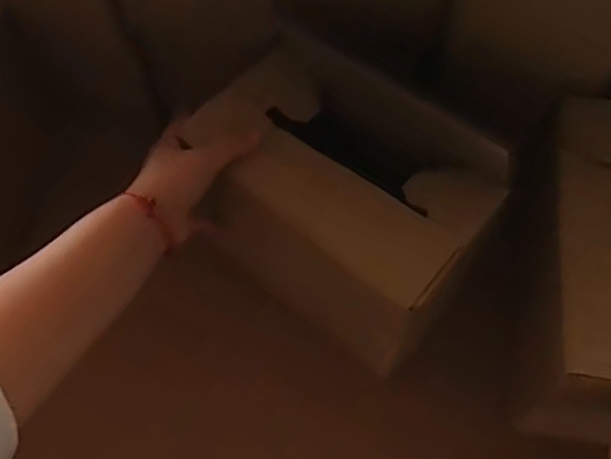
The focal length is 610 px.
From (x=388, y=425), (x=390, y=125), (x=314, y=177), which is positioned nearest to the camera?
(x=314, y=177)

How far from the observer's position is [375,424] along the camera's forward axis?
57.5cm

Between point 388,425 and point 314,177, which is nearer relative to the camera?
point 314,177

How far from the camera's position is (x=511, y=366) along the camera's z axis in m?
0.54

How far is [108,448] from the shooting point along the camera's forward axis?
0.54 metres

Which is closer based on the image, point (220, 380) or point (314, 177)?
point (314, 177)

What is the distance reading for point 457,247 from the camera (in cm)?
42.5

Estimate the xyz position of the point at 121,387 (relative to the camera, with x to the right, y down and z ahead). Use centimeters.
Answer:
(-16.6, 14.2, 55.5)

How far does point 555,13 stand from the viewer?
476 mm

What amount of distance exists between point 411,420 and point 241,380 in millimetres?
165

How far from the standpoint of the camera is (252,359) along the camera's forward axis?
595 millimetres

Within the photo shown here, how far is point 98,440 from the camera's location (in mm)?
541

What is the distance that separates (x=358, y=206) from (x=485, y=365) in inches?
8.10

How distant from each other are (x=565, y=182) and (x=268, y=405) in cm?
33.5

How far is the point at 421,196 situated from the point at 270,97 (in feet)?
0.49

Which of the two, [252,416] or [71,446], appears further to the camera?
[252,416]

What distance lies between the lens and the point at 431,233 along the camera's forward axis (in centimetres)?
43.7

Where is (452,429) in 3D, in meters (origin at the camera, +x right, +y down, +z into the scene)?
(0.132, 0.179, 0.550)

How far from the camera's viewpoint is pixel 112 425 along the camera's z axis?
1.797 feet

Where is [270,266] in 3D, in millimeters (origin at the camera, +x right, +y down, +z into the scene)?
(-34, 36, 600)

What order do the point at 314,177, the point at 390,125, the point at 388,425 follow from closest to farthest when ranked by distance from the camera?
the point at 314,177, the point at 390,125, the point at 388,425

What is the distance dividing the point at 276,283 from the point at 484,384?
0.698ft

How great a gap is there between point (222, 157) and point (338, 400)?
27.0cm
